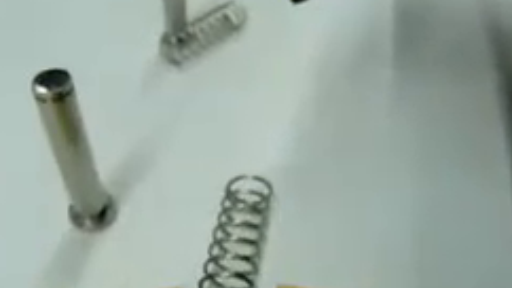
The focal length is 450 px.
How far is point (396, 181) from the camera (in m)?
0.157
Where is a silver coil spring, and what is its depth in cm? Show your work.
Location: (231, 236)
Edges: (208, 248), (262, 261)
Span in the image = √((262 − 208)² + (261 − 248)²) = 56 px
Physical span ≈ 1.7 cm
Depth = focal length × physical span / span in the image = 450 × 1.7 / 56 = 13.7 cm
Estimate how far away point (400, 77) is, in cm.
21.1
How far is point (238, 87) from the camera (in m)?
0.205
